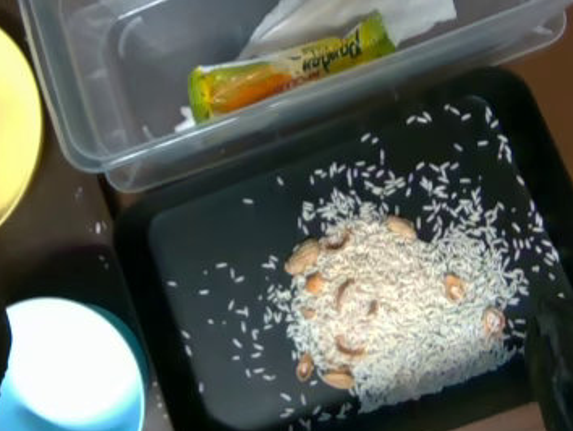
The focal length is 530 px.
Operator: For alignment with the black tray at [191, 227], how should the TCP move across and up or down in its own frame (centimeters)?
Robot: 4.8 centimeters left, then 12.6 centimeters down
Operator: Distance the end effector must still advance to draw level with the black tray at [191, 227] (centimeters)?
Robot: 22.9 centimeters
